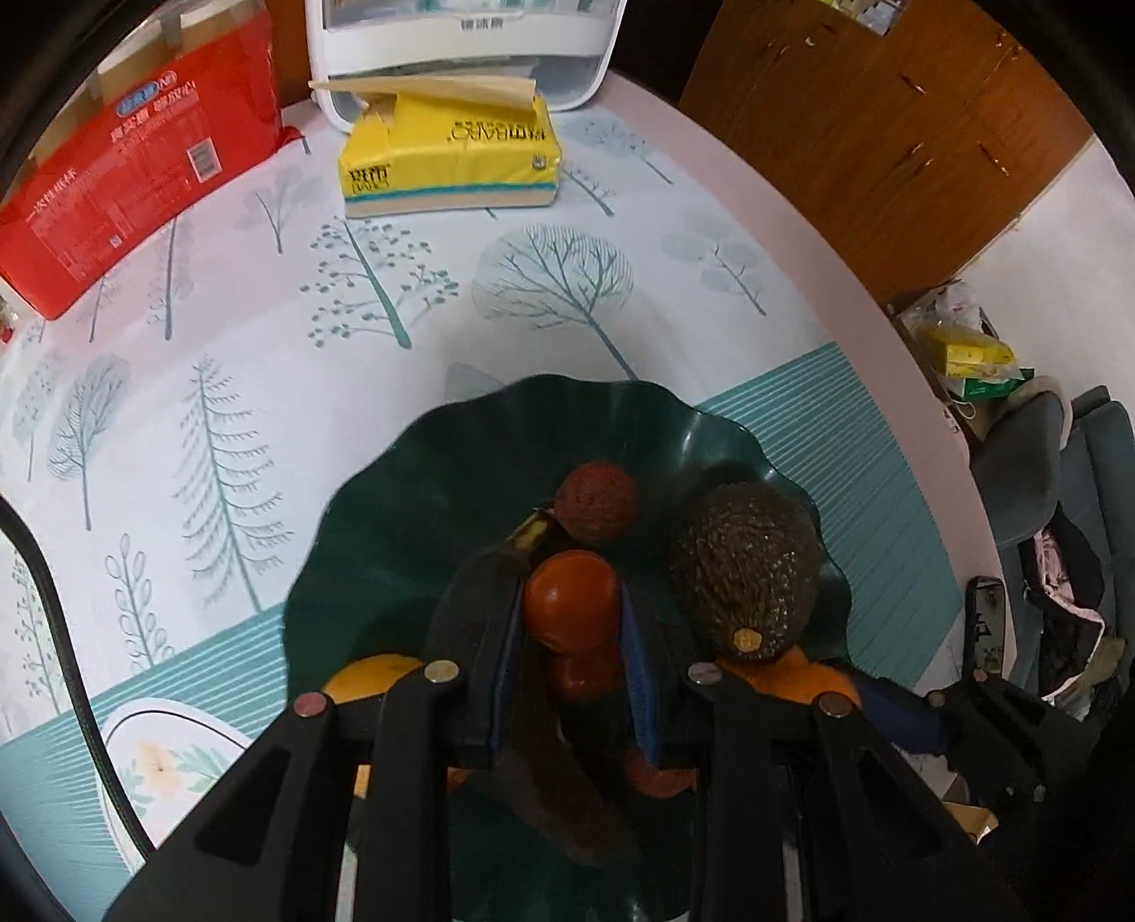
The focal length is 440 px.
<question>Which way should the camera pan to bring the dark avocado to the middle of the frame: left or right?</question>
<answer>Right</answer>
<question>In a nearest-first ordering of the red tomato at pixel (571,602) and the yellow tissue pack by distance from the camera, would placing the yellow tissue pack first be wrong or correct?</question>
<answer>Wrong</answer>
<question>Moving the dark avocado away from the photo's centre by pushing: which side is the pusher on, right or left?</question>
<answer>Left</answer>
<question>Suppose one were moved onto the camera's line of sight to the other, both keeping their distances. Which of the red tomato at pixel (571,602) or the yellow tissue pack would be blocked?</question>
<answer>The yellow tissue pack</answer>
